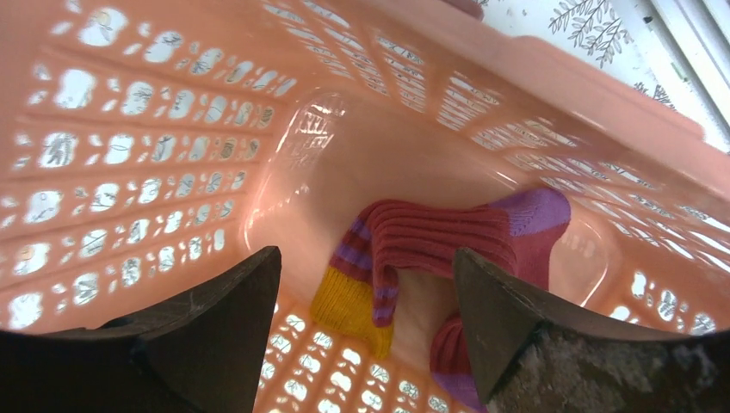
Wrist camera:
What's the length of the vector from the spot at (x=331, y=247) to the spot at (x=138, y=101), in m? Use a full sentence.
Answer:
The segment joining the spot at (x=331, y=247) and the spot at (x=138, y=101) has a length of 0.149 meters.
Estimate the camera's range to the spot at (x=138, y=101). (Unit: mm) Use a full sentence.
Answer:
The spot at (x=138, y=101) appears at a camera distance of 139 millimeters.
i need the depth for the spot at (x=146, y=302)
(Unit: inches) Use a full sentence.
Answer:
The estimated depth of the spot at (x=146, y=302) from the camera is 7.5 inches.
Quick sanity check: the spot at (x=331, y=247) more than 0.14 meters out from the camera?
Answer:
Yes.
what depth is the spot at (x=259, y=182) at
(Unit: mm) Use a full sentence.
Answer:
The spot at (x=259, y=182) has a depth from the camera of 253 millimeters.
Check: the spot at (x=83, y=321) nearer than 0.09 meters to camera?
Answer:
No.
